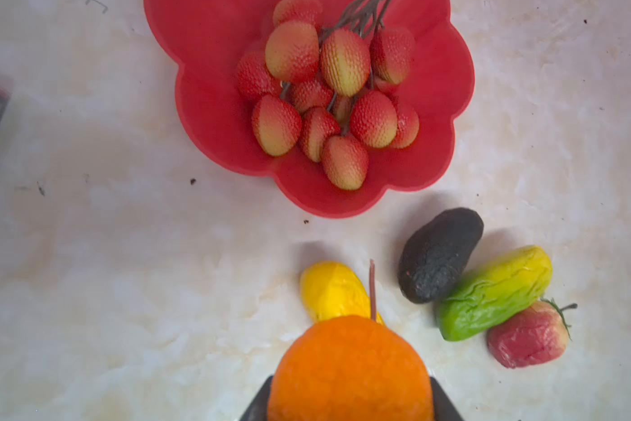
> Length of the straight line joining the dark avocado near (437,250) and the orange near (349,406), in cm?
18.8 centimeters
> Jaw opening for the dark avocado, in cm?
5.0 centimeters
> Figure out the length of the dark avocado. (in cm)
8.9 centimeters
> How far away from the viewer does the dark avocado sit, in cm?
24.3 centimeters
